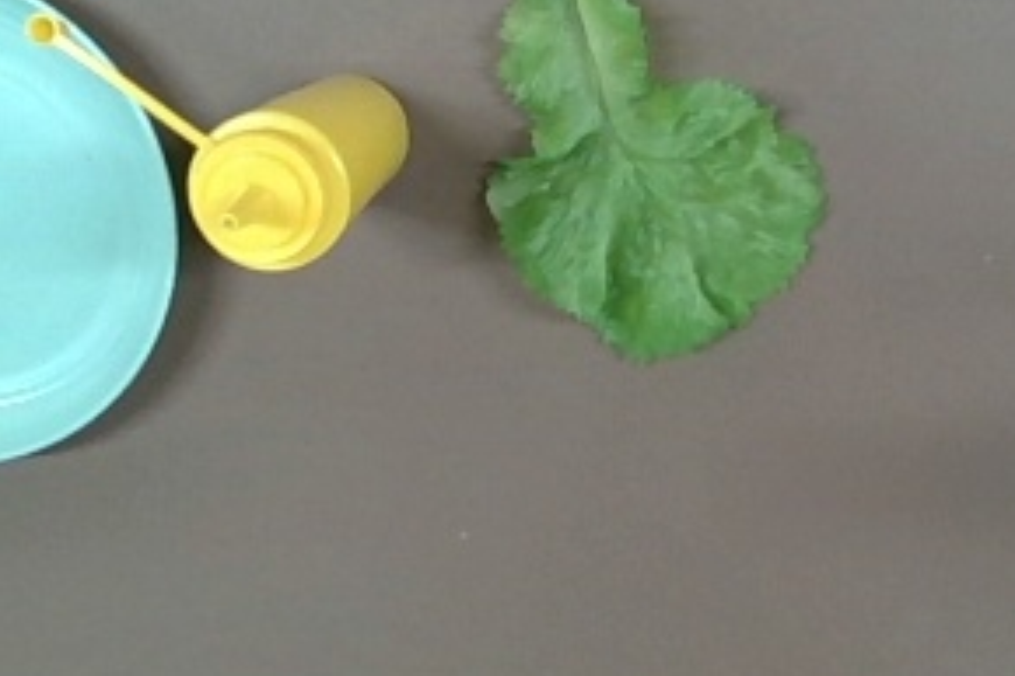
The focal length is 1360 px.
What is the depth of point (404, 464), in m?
0.562
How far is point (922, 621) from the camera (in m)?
0.574
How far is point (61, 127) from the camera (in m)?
0.526
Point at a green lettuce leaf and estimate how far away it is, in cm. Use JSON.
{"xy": [663, 211], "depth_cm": 52.7}
